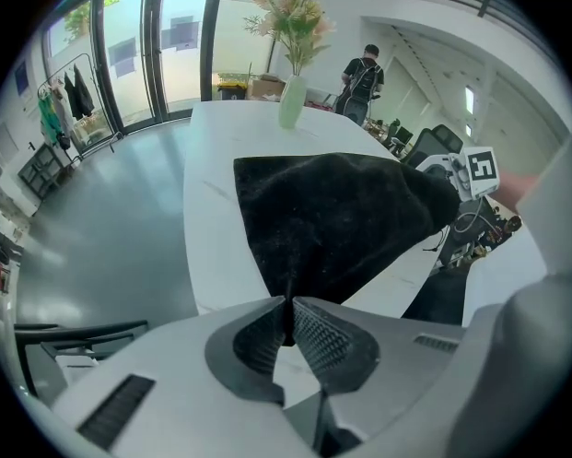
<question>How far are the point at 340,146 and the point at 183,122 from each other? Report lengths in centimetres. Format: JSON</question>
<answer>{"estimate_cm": 272.8}</answer>
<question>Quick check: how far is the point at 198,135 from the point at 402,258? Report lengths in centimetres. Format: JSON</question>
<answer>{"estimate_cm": 43.3}</answer>
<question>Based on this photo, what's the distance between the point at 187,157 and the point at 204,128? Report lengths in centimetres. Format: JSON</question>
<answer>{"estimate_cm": 11.7}</answer>
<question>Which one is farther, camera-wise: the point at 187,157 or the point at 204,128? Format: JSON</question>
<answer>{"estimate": "point at 204,128"}</answer>
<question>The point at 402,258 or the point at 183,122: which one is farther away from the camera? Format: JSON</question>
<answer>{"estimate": "point at 183,122"}</answer>
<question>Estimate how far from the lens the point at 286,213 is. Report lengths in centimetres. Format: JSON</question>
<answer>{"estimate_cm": 15.2}</answer>
